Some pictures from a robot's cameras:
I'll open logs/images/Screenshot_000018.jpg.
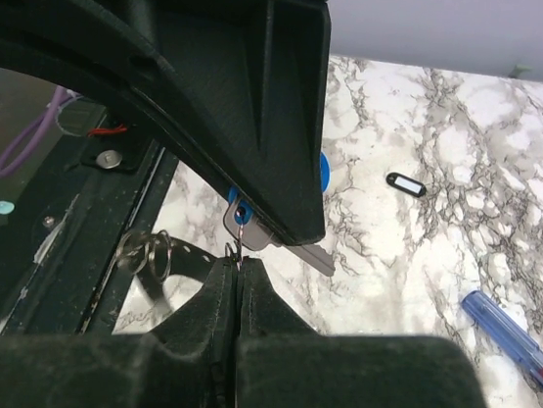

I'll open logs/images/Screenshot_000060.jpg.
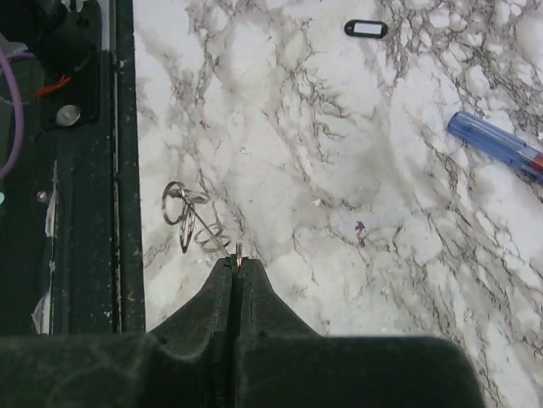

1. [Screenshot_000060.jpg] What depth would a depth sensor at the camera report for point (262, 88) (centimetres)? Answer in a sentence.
It's roughly 43.3 centimetres from the lens.
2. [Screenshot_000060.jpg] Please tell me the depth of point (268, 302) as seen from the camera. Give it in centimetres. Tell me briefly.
9.5 centimetres, roughly.
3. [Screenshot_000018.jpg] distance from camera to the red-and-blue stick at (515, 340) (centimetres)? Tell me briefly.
Roughly 33.3 centimetres.
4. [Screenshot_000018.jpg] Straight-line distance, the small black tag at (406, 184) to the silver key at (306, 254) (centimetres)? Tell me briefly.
Close to 35.7 centimetres.
